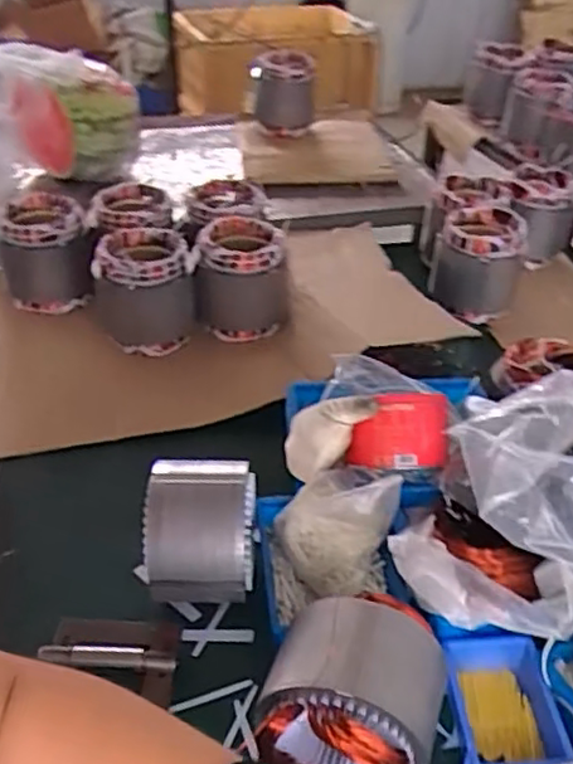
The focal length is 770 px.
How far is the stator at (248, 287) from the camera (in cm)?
129.6
